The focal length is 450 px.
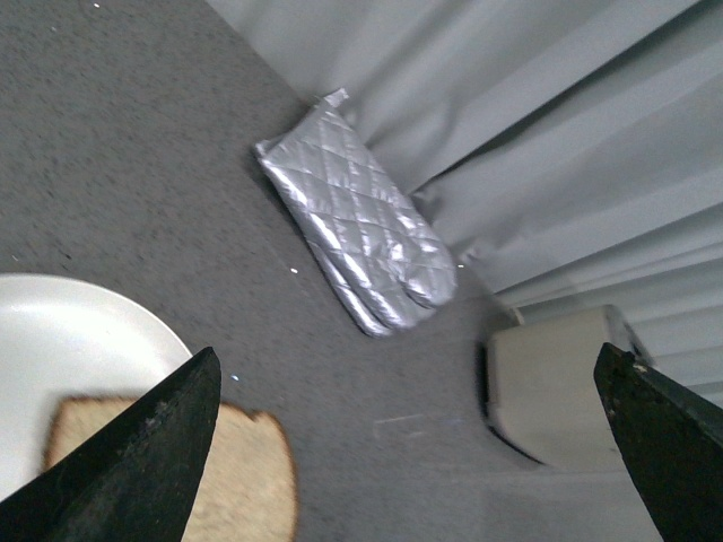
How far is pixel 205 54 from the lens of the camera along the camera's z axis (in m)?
0.409

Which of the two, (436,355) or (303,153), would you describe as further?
(436,355)

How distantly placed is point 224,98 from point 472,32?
0.244 metres

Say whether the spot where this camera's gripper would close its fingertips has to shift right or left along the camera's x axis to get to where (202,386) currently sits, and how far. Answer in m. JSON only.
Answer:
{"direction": "left", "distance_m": 0.041}

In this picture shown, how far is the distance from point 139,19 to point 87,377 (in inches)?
11.43

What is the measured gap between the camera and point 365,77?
477 mm

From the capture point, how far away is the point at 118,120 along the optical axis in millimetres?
317

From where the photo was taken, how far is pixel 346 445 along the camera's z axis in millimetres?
384

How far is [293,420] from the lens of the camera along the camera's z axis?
1.149 ft

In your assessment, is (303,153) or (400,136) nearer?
(303,153)

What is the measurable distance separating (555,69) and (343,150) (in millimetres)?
218

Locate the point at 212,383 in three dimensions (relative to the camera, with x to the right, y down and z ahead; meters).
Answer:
(-0.031, 0.022, 0.094)

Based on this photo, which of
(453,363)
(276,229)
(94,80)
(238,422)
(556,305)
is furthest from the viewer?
(556,305)

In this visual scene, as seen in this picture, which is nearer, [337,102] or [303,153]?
[303,153]

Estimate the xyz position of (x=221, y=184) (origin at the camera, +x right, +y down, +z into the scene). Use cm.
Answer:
(-11.6, -7.7, 37.4)

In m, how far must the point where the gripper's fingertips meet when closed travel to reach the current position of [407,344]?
0.416

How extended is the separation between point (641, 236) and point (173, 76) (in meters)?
0.605

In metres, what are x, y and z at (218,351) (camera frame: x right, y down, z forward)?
(-0.101, 0.053, 0.320)

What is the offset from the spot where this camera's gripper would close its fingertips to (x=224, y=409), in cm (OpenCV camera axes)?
(-9.4, 6.2, 17.2)

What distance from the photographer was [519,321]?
0.804 metres

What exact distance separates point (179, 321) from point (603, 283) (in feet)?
2.125

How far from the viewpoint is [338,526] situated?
13.68 inches

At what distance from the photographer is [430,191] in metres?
0.582

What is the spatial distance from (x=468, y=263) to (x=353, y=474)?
0.417 m

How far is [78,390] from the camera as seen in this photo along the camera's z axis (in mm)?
243

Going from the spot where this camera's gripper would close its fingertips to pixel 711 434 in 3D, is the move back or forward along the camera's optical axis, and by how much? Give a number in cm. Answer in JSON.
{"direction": "back", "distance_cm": 3.2}

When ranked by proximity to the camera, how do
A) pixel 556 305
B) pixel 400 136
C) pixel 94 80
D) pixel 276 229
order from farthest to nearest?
pixel 556 305, pixel 400 136, pixel 276 229, pixel 94 80
